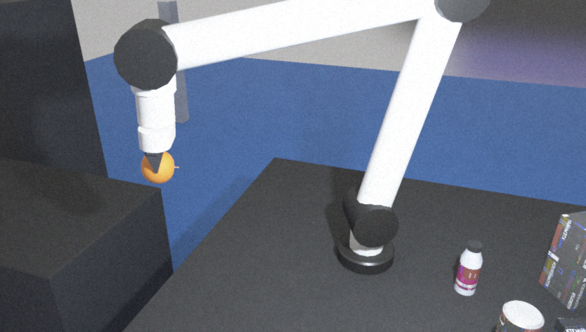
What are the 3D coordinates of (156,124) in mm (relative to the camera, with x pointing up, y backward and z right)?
(78, -824, -259)

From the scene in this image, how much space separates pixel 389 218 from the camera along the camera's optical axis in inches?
38.07

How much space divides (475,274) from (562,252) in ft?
0.622

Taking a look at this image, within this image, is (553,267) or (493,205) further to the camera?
(493,205)

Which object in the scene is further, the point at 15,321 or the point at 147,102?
the point at 15,321

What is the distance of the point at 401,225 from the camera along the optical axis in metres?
1.206

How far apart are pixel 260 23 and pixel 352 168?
85.46 inches

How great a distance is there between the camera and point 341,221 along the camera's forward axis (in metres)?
1.220

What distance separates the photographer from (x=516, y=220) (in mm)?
1228

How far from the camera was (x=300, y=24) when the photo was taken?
0.767 meters

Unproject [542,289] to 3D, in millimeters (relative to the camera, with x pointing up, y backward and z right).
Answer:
(-279, -984, 564)

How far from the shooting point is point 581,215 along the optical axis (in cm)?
91.9

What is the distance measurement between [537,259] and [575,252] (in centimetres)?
18.8

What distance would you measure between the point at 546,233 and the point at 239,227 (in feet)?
2.730

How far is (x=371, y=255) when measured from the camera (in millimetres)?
1031

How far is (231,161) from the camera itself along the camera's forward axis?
9.668ft

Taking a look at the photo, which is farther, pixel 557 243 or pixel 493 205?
pixel 493 205
